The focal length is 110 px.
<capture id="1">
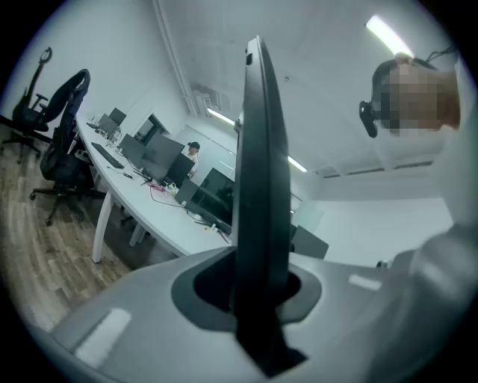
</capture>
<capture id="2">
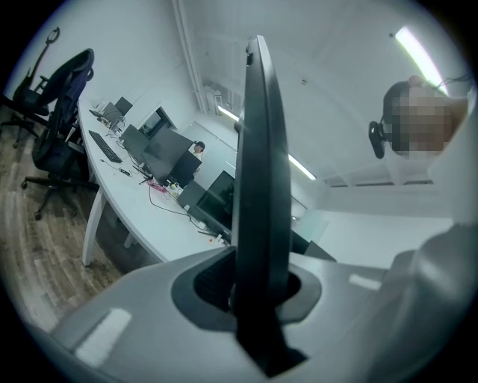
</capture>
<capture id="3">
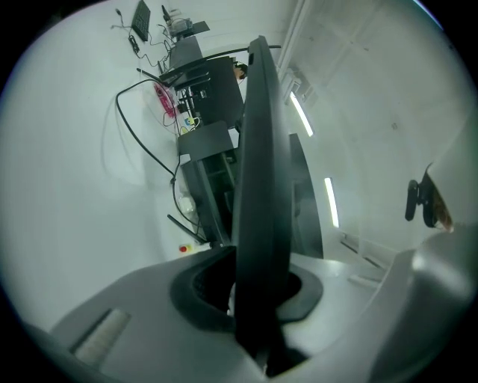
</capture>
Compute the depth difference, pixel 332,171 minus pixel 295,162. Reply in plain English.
From the viewpoint, pixel 332,171 is farther than pixel 295,162 by approximately 2.28 m.

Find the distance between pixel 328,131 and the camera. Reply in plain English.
The scene depth at pixel 328,131 is 2.26 m.

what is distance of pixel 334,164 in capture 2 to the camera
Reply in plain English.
The image puts pixel 334,164 in capture 2 at a depth of 2.73 m.

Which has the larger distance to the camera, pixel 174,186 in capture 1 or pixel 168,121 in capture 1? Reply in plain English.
Ranking pixel 174,186 in capture 1 and pixel 168,121 in capture 1 by depth, the farther comes out as pixel 168,121 in capture 1.

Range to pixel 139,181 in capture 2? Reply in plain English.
Pixel 139,181 in capture 2 has a depth from the camera of 0.67 m.

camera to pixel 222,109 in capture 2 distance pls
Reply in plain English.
The range from the camera to pixel 222,109 in capture 2 is 2.77 m.

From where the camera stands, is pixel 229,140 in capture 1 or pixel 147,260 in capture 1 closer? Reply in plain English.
Comparing pixel 229,140 in capture 1 and pixel 147,260 in capture 1, the smaller distance from the camera belongs to pixel 147,260 in capture 1.

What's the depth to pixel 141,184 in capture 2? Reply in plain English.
The range from the camera to pixel 141,184 in capture 2 is 0.67 m.

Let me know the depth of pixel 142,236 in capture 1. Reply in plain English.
Looking through the camera, pixel 142,236 in capture 1 is about 1.05 m away.

